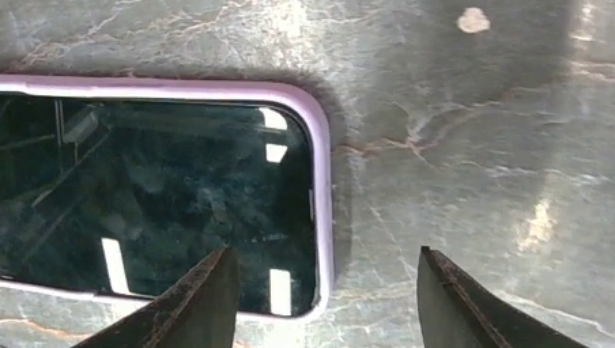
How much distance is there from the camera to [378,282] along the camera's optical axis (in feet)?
0.60

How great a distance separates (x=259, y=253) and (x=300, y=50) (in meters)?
0.06

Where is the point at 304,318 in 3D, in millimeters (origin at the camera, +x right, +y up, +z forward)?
(-1, -46, 183)

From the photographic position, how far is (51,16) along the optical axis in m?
0.17

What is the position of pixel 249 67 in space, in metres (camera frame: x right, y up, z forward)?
(-0.016, 0.029, 0.164)

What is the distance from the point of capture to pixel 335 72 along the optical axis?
0.517 ft

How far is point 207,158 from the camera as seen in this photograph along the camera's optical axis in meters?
0.17

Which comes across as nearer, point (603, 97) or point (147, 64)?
point (603, 97)

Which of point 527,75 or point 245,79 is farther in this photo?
point 245,79

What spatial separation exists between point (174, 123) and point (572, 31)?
105 mm

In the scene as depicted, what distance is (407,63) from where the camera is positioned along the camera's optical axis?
0.497 ft

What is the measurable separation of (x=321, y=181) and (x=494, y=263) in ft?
0.18

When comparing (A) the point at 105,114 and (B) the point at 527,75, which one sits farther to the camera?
(A) the point at 105,114

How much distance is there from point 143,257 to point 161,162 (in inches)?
1.44

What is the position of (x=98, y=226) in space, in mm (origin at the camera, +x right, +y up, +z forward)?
(-67, -17, 190)

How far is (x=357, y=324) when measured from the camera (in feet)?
0.63

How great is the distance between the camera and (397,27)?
0.15 metres

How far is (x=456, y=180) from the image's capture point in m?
0.16

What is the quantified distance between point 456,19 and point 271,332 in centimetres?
12.0

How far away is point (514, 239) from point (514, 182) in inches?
0.71

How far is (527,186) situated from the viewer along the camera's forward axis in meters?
0.16
